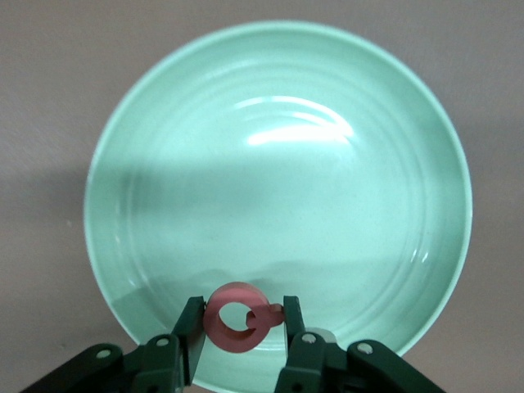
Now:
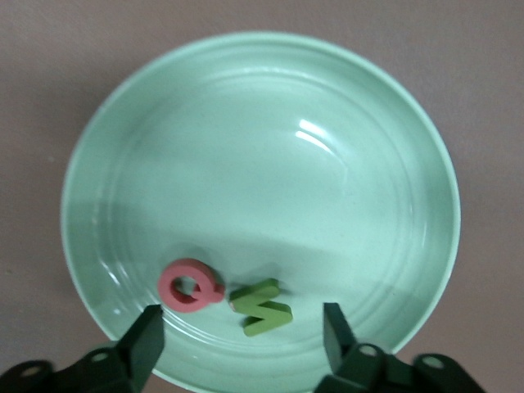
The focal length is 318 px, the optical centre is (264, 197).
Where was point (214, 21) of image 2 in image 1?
[169, 50]
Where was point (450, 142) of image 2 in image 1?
[418, 72]
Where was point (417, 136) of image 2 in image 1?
[382, 73]
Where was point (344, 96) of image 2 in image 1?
[302, 66]
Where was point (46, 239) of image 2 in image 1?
[86, 301]
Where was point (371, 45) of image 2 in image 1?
[309, 17]
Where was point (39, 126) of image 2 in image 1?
[51, 197]
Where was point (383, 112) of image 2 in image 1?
[342, 65]
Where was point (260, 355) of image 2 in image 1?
hidden
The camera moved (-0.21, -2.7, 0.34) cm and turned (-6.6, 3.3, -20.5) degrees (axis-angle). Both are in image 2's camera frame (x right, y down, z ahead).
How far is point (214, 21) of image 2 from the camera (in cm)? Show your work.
Same point in image 1: (169, 50)
Lens distortion: small
With the camera's turn undone = (169, 50) rotated by (6.6, -3.3, 20.5) degrees = (211, -29)
Shift in y = -29 - 21 = -50 px
Pixels from centre = -29 - 197 = -226 px
Depth = (focal length * move down - pixels from centre * move ahead) / shift = (318 * (-2.7) - (-226) * 0.34) / (-50) = (-858.6 - (-76.84)) / (-50) = -781.76 / (-50) = 15.6 cm
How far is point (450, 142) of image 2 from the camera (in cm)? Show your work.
Same point in image 1: (418, 72)
Lens distortion: small
With the camera's turn undone = (418, 72) rotated by (6.6, -3.3, 20.5) degrees = (443, 94)
Shift in y = 94 - 142 = -48 px
Pixels from centre = 94 - 197 = -103 px
Depth = (focal length * move down - pixels from centre * move ahead) / shift = (318 * (-2.7) - (-103) * 0.34) / (-48) = (-858.6 - (-35.02)) / (-48) = -823.58 / (-48) = 17.2 cm
